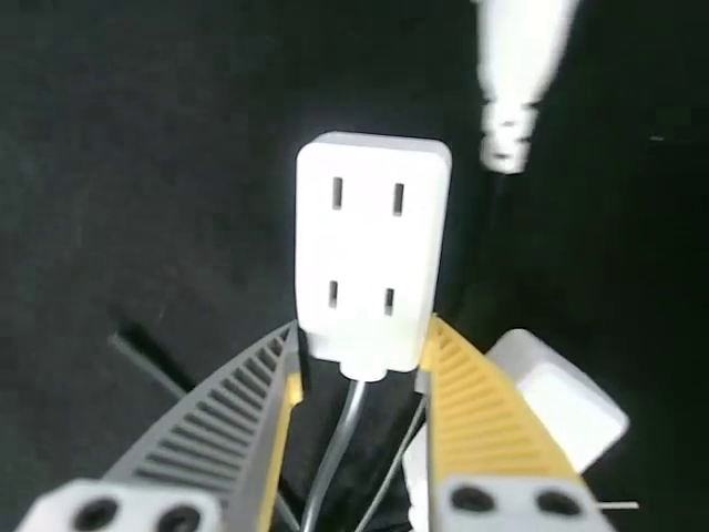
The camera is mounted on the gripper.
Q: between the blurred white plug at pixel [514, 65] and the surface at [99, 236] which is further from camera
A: surface at [99, 236]
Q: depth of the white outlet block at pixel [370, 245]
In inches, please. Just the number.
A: 4
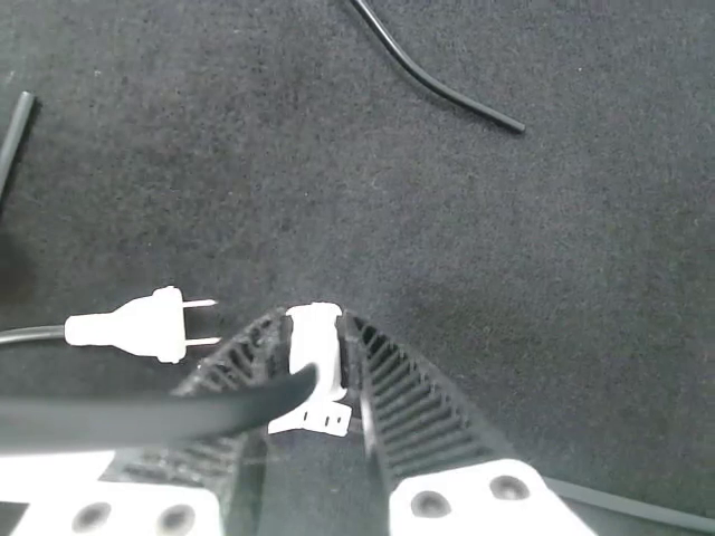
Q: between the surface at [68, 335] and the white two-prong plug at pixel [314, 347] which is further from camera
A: surface at [68, 335]
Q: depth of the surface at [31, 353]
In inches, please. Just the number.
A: 7
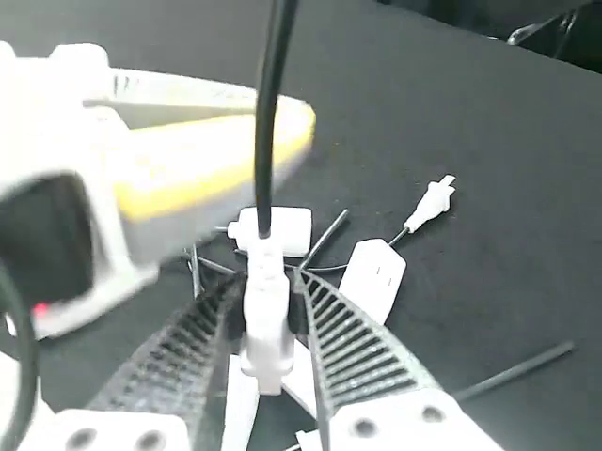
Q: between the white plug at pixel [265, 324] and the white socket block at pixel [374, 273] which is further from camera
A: white socket block
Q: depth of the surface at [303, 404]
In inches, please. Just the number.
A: 9
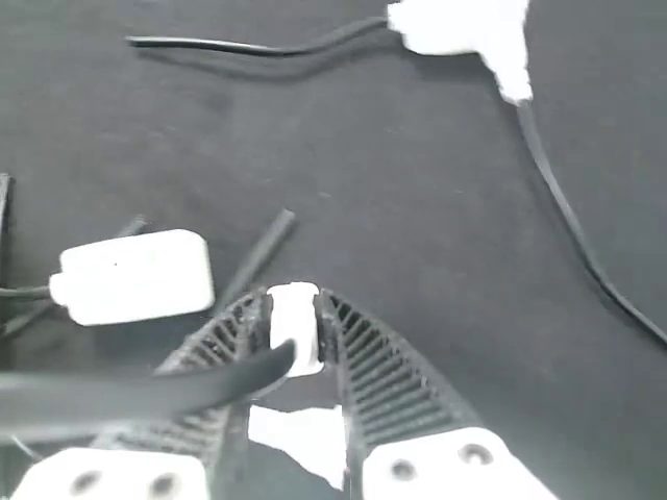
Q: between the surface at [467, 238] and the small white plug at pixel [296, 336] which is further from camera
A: surface at [467, 238]
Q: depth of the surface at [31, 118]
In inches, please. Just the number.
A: 9
